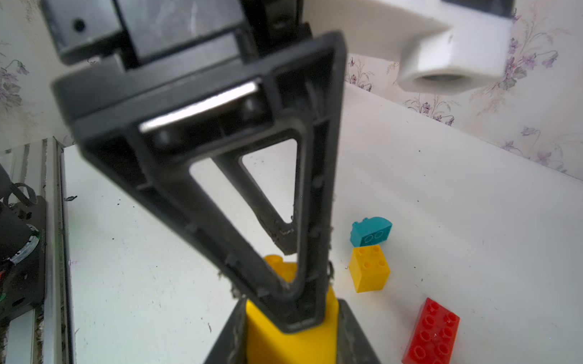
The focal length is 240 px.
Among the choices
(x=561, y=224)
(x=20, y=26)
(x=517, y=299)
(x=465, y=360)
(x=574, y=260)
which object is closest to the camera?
(x=465, y=360)

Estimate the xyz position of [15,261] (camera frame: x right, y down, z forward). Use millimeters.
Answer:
(-342, 92, 297)

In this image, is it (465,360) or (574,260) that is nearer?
(465,360)

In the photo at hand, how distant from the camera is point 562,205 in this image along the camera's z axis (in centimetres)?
37.9

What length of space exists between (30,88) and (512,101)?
961 mm

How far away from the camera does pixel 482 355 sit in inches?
9.55

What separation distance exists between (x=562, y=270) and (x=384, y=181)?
231 mm

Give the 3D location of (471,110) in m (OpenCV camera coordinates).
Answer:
(0.405, -0.151, 0.543)

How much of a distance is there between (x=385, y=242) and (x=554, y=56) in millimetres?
441

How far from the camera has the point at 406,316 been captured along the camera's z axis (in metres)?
0.267

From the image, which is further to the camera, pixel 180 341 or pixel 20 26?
pixel 20 26

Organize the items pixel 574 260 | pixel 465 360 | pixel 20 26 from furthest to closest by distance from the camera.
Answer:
pixel 20 26 > pixel 574 260 > pixel 465 360

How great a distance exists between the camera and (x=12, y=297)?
27.0 centimetres

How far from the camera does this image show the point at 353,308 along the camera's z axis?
0.893 feet

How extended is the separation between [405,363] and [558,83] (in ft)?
1.726

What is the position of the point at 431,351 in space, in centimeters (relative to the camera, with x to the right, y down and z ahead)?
(13.1, 14.8, 23.2)

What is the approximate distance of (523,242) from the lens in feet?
1.094

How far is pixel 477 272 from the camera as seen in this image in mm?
302

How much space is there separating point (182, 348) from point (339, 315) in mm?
233

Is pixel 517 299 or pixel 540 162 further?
pixel 540 162

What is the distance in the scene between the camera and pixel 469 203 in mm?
383

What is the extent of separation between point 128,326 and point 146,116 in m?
0.300

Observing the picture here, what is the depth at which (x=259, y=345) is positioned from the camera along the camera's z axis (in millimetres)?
78
